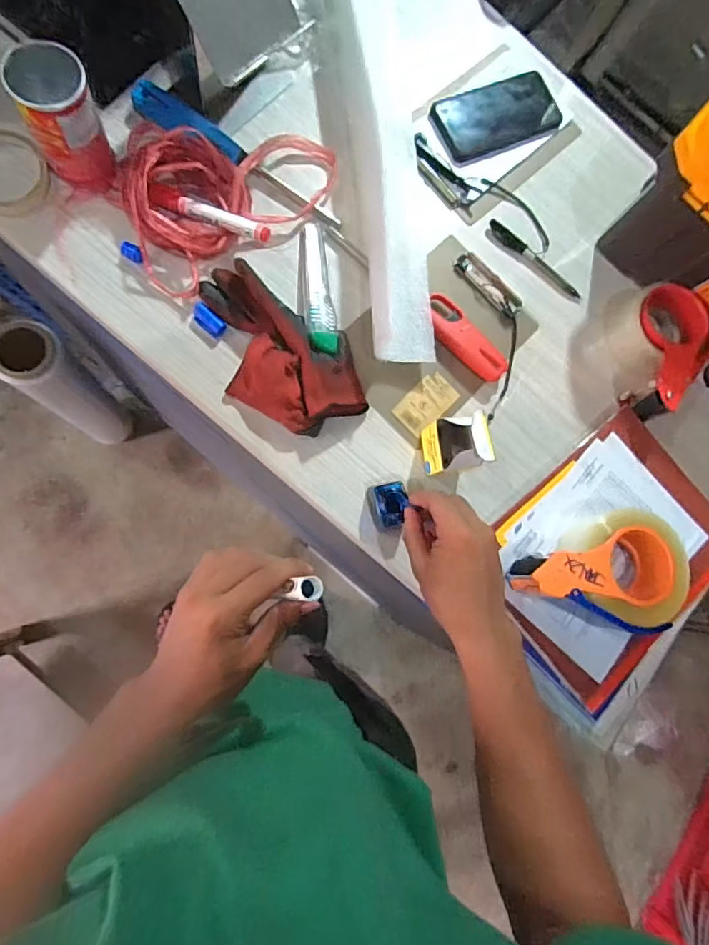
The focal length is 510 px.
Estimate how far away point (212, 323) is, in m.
0.541
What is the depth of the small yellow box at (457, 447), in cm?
53.8
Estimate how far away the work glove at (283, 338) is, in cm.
54.1
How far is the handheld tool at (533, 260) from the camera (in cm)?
63.4
